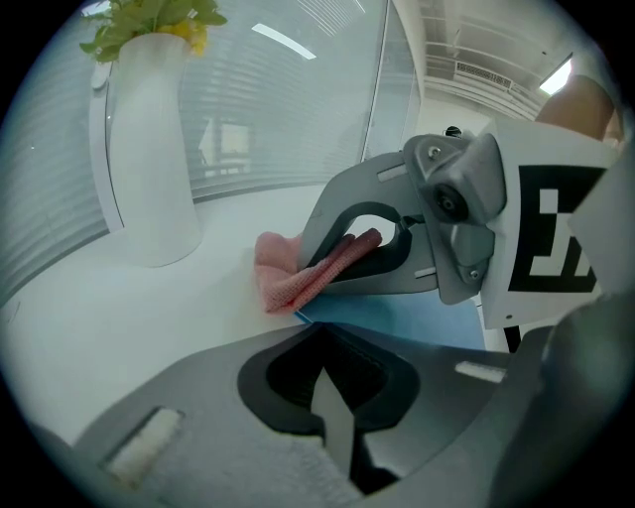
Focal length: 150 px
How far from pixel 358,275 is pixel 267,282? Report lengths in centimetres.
8.1 cm

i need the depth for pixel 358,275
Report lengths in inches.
5.0 in

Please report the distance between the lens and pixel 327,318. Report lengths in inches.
4.9 in

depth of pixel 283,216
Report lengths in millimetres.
299 mm

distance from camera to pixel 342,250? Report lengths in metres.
0.128 m

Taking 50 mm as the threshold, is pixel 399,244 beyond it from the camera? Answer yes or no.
yes

